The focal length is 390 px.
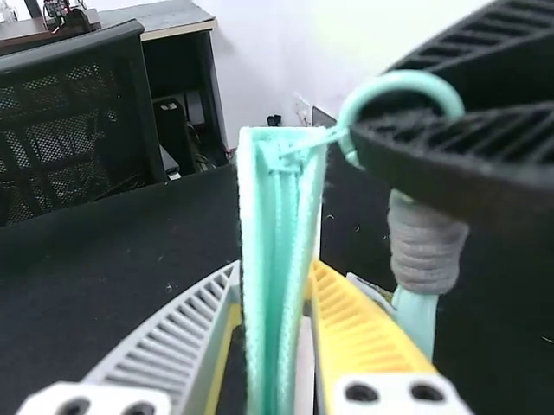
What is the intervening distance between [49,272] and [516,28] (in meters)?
0.45

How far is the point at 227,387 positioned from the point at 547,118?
0.958 feet

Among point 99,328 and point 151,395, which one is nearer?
point 151,395

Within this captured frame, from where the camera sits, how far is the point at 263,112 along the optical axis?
203.3 centimetres

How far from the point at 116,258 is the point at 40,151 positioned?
0.28 m

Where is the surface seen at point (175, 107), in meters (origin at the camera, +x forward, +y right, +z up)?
(1.796, -0.420, 0.435)

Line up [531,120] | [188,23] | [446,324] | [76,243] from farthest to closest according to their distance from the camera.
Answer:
[188,23] → [76,243] → [446,324] → [531,120]

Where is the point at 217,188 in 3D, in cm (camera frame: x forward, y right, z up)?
(51.1, -6.5, 1.9)

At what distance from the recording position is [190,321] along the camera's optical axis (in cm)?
9.4

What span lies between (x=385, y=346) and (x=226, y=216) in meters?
0.39

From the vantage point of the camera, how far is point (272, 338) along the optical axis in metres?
0.11

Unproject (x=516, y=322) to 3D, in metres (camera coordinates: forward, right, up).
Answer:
(0.325, 0.205, -0.098)

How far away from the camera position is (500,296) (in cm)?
34.6

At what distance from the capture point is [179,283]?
387 mm

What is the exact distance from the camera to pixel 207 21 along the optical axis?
1.66 m

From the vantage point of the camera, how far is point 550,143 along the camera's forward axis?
63mm

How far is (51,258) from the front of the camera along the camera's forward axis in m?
0.43

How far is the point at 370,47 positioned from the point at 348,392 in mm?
1301

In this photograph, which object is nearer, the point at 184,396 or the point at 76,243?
the point at 184,396

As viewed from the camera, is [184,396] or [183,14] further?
[183,14]

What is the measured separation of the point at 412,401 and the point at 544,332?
0.32 metres

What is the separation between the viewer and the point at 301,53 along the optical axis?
1.64m

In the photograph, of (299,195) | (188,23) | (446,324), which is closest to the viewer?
(299,195)
